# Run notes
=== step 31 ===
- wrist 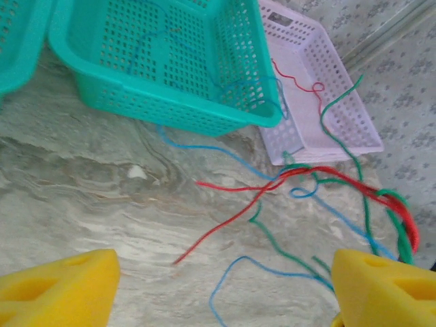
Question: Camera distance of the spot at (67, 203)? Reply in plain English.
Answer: The spot at (67, 203) appears at a camera distance of 27 centimetres.

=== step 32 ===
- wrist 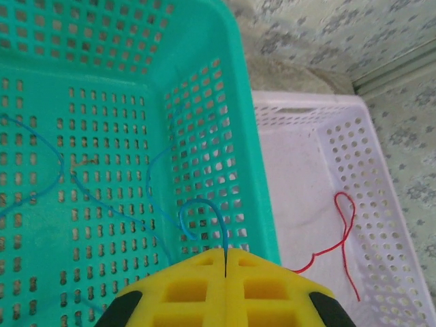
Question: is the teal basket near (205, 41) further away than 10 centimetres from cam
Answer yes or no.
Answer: Yes.

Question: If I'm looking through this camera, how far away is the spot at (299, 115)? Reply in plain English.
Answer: Relative to the camera, the spot at (299, 115) sits at a depth of 33 centimetres.

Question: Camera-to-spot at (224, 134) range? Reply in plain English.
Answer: The z-distance from the camera to the spot at (224, 134) is 21 centimetres.

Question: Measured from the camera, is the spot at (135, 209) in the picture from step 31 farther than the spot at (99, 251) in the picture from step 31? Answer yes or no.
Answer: Yes.

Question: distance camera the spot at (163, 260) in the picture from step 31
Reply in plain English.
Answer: The range from the camera to the spot at (163, 260) in the picture from step 31 is 30 centimetres.

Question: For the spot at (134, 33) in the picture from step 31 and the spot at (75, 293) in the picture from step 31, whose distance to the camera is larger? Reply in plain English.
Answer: Out of the spot at (134, 33) in the picture from step 31 and the spot at (75, 293) in the picture from step 31, the one further from the camera is the spot at (134, 33) in the picture from step 31.

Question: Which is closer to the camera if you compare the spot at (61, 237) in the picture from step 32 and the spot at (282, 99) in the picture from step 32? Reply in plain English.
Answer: Of the two, the spot at (61, 237) in the picture from step 32 and the spot at (282, 99) in the picture from step 32, the one nearest the camera is the spot at (61, 237) in the picture from step 32.

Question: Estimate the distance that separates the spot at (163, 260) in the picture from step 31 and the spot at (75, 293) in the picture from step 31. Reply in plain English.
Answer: Straight-line distance, the spot at (163, 260) in the picture from step 31 to the spot at (75, 293) in the picture from step 31: 24 centimetres.

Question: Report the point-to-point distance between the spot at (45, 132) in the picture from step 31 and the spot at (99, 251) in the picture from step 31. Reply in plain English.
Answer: The actual distance between the spot at (45, 132) in the picture from step 31 and the spot at (99, 251) in the picture from step 31 is close to 26 centimetres.

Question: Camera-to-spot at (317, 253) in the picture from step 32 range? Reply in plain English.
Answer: From the lens, the spot at (317, 253) in the picture from step 32 is about 35 centimetres away.

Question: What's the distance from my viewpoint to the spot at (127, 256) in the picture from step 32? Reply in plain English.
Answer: In camera coordinates, the spot at (127, 256) in the picture from step 32 has a depth of 22 centimetres.

